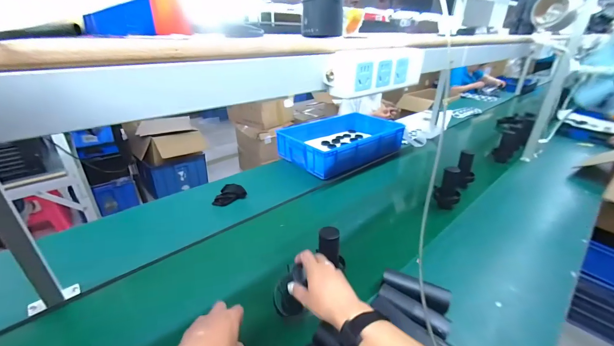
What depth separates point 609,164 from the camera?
140.0 centimetres

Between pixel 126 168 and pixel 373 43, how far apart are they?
236.5 centimetres

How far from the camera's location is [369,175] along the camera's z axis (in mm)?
1861

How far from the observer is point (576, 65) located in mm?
1331

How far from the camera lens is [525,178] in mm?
1560

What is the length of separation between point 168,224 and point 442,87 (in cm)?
178.2

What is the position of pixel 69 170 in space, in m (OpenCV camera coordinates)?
(-1.107, -0.011, 1.286)

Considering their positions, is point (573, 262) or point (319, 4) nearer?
point (319, 4)

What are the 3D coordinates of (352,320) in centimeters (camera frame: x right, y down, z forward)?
(6.4, 20.8, 39.0)

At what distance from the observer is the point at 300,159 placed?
4.465ft

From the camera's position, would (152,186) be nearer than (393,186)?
No

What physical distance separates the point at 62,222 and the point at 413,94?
3.124m

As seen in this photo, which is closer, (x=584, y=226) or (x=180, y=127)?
(x=584, y=226)

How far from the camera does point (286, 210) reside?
1.024 metres

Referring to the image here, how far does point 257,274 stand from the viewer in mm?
925

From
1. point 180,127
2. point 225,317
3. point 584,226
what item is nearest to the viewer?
point 225,317

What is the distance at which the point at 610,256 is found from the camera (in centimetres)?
127.2

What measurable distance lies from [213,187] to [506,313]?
1016mm

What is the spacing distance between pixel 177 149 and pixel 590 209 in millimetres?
2631

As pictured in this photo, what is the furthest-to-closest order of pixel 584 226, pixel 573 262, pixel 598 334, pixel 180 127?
pixel 180 127 → pixel 598 334 → pixel 584 226 → pixel 573 262

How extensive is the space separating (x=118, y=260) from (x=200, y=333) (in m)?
0.684

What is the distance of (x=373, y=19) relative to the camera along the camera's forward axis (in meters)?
0.833

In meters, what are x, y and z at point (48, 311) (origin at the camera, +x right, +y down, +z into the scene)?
(-0.629, 0.335, 0.671)
